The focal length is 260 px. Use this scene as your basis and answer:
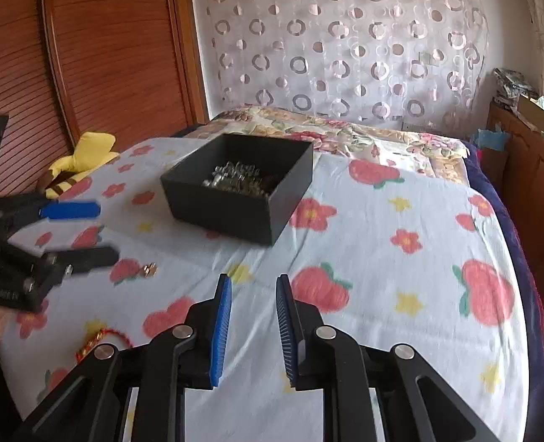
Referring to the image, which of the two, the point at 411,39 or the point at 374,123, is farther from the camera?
the point at 374,123

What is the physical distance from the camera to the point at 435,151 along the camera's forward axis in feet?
3.193

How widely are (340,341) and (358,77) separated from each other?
2050 mm

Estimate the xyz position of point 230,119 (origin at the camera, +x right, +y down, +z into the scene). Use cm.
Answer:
(-21.6, -54.3, 129.3)

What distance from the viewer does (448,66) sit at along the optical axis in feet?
4.254

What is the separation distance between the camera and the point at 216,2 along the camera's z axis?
1546mm

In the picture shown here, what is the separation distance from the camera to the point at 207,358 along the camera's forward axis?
0.069 metres

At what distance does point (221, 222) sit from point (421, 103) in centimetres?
199.4

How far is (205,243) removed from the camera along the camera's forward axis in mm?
249

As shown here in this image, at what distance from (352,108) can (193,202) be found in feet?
6.406

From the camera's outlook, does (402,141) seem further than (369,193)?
Yes

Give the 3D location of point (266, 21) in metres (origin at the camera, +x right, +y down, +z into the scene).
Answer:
(-0.011, -1.559, 1.583)

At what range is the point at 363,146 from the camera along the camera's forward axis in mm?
1034

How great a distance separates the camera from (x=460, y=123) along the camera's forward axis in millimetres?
1497

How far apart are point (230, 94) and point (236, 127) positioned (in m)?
1.137

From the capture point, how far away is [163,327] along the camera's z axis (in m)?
0.177

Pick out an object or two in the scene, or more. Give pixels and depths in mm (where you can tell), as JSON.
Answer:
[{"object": "flowered bed", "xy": [339, 133], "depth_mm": 1174}, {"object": "wooden wardrobe", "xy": [45, 62]}]

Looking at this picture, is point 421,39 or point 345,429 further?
point 421,39
